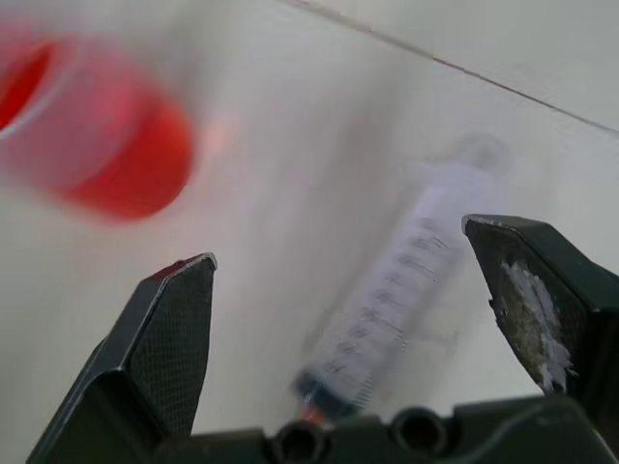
- In three-dimensional space, how far apart are the point at (438, 381) and the point at (180, 363)? Use inches.
- Roughly 5.2 inches.
- ok so the point at (180, 363) and the point at (396, 243), which one is further away from the camera in this shot
- The point at (396, 243) lies farther out.
- Is it the point at (438, 381) or the point at (150, 221) that's closer to the camera?
- That's the point at (438, 381).
- Checking: how far is the point at (318, 225) from my camera right now? Use inches.
- Around 7.7 inches.
- Given the point at (188, 358) and the point at (379, 335), return the one closer to the camera.
- That would be the point at (188, 358).
